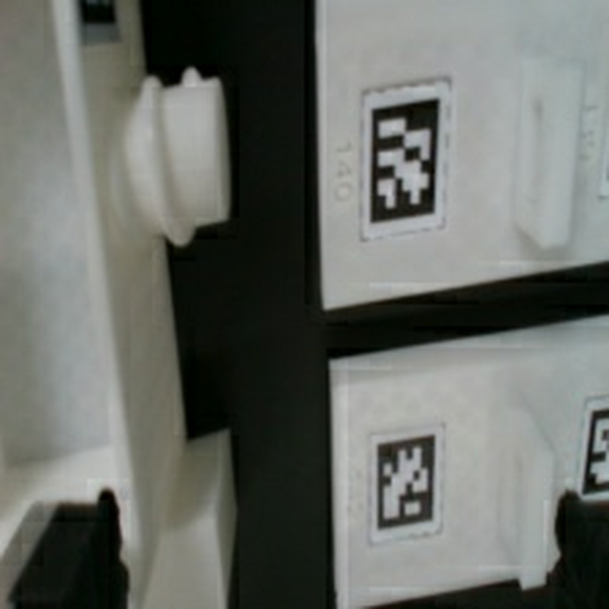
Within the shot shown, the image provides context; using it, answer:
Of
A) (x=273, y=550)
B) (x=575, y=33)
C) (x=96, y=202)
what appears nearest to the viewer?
(x=96, y=202)

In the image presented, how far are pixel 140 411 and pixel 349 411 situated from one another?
2.65 inches

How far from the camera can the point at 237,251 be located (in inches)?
5.68

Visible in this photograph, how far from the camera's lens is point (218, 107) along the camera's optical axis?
103mm

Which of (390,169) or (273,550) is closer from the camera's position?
(390,169)

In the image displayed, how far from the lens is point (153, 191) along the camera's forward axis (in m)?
0.10

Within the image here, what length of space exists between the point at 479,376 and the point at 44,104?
0.481 feet

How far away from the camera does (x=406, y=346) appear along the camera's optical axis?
0.15 metres

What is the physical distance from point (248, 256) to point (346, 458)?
0.05m

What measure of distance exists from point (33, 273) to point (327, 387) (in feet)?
0.33

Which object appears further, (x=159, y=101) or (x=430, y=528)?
(x=430, y=528)

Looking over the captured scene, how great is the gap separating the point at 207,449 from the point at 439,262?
8.6 centimetres

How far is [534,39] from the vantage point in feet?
0.41

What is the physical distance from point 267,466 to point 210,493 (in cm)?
3.0

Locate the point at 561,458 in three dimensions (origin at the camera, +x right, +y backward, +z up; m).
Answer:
(0.091, -0.155, -0.032)

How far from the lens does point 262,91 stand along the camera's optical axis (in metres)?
0.14

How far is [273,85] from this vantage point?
0.442 ft

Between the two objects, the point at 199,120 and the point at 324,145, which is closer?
the point at 199,120

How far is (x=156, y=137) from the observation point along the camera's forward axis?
0.320ft

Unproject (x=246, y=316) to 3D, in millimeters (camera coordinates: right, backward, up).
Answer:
(-22, -149, -3)

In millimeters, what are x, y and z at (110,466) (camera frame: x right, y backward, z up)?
(-69, -149, -32)

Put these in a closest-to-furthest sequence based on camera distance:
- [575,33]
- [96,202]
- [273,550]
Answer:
[96,202]
[575,33]
[273,550]

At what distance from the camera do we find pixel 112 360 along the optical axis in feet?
0.33
